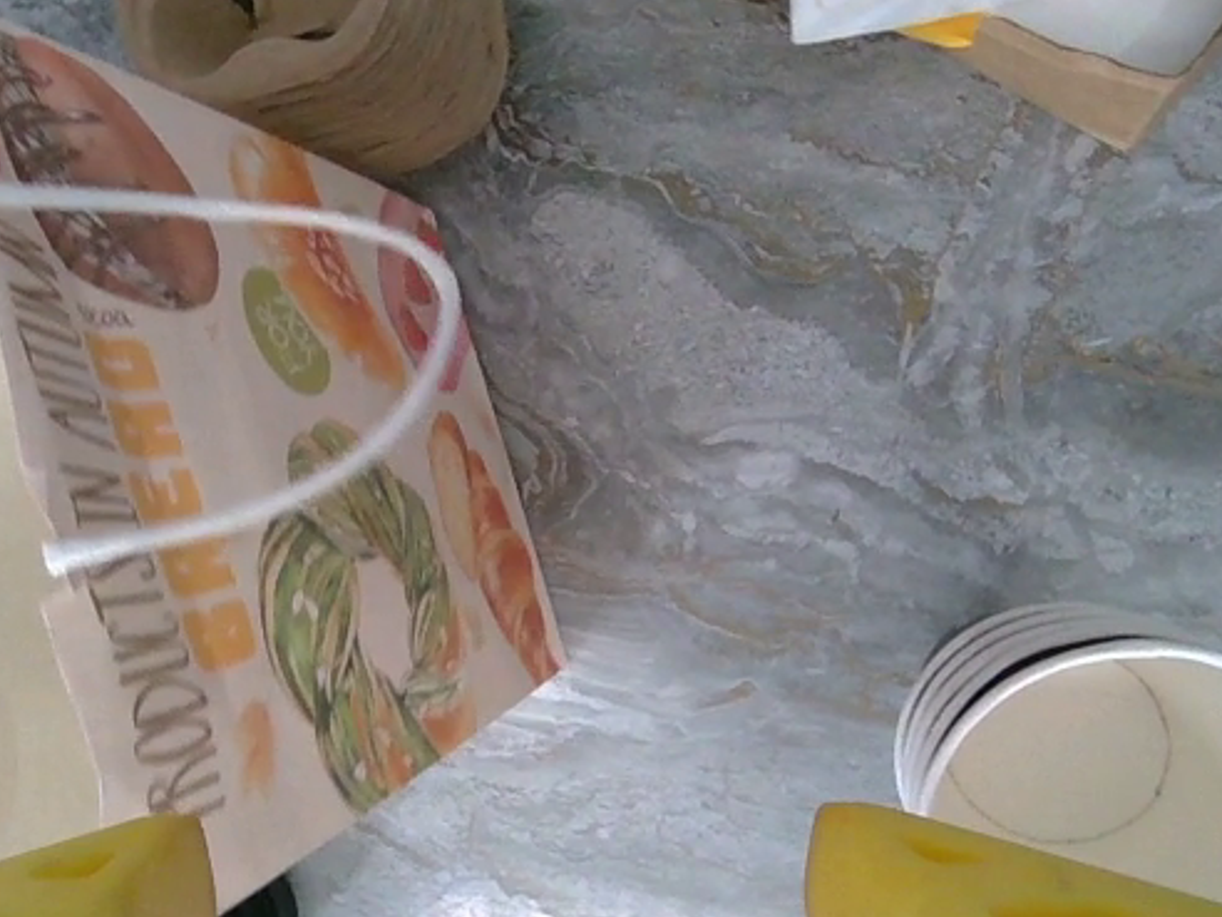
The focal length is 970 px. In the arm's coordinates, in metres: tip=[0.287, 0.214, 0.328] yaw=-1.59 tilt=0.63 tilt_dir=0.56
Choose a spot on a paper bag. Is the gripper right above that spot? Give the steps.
Paper bag: at (267, 677)
Going straight down, the gripper lands at: (797, 630)
Error right in the image ≈ -0.091 m
Error up in the image ≈ 0.005 m (measured in the arm's xy plane; from this camera angle, the point appears below the landing spot)
Image right, in the arm's axes = (cos(yaw), sin(yaw)) = (cos(-1.59), sin(-1.59)) = (-0.019, -1.000)
Image up, in the arm's axes = (-sin(yaw), cos(yaw)) = (1.000, -0.019)
Move = error right × image right + error up × image up = -0.091 × (-0.019, -1.000) + 0.005 × (1.000, -0.019) = (0.007, 0.091) m
Goal = tip + move = (0.287, 0.214) + (0.007, 0.091) = (0.294, 0.305) m
Distance to move = √(0.007² + 0.091²) = 0.091 m
Lined up (within 0.02 m)? 0.091 ≥ 0.02, so no
